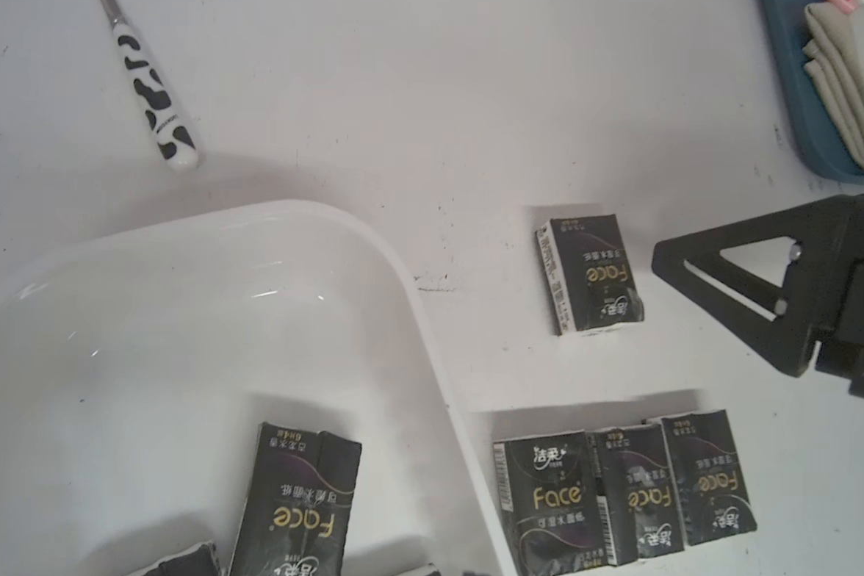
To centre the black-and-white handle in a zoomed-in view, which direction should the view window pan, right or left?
Left

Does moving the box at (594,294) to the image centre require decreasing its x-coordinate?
Yes

